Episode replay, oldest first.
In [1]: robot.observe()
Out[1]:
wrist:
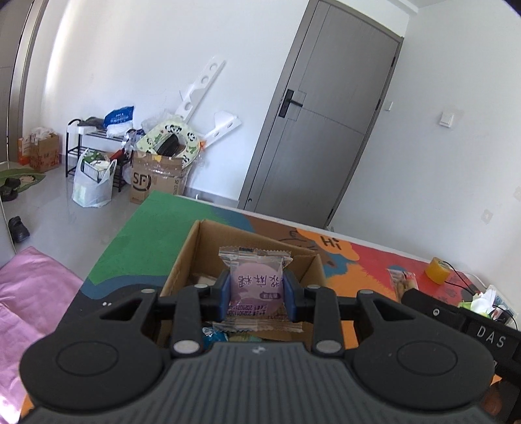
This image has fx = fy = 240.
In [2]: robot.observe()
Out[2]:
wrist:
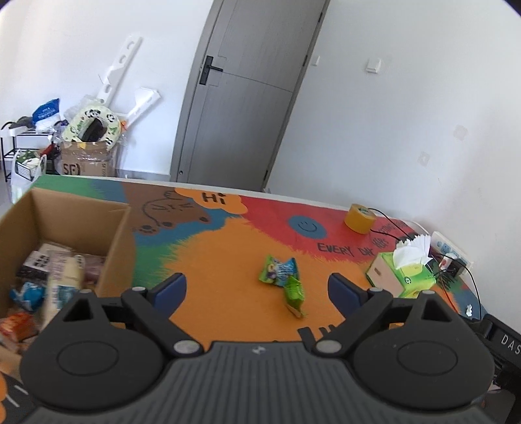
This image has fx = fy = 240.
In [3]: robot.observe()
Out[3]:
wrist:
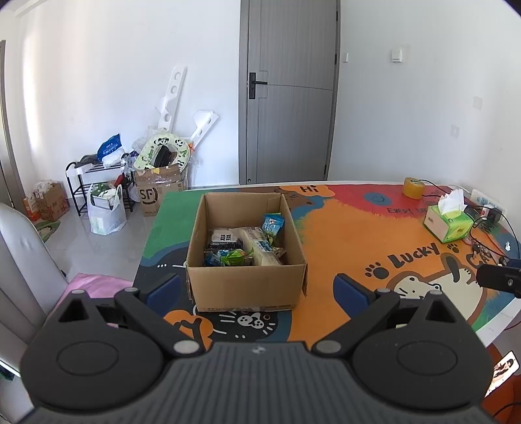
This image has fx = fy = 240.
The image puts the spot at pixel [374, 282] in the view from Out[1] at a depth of 1.5 ft.
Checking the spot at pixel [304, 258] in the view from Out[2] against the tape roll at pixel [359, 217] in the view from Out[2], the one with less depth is the spot at pixel [304, 258] in the view from Out[2].
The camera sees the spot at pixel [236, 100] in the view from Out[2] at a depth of 5.6 ft.
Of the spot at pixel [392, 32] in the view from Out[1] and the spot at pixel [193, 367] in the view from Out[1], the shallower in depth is the spot at pixel [193, 367] in the view from Out[1].
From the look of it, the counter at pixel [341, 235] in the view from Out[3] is 1.7 ft from the camera.
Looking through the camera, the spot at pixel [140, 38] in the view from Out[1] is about 4.3 ft away.
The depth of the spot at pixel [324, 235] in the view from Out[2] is 1.7 ft.
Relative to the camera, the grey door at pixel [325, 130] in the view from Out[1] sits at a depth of 5.9 ft.
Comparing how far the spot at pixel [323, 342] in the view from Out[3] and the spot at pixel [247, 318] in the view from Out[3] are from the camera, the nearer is the spot at pixel [323, 342] in the view from Out[3].
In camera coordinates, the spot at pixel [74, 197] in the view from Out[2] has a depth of 0.7 ft.
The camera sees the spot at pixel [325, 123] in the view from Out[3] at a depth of 6.7 ft.
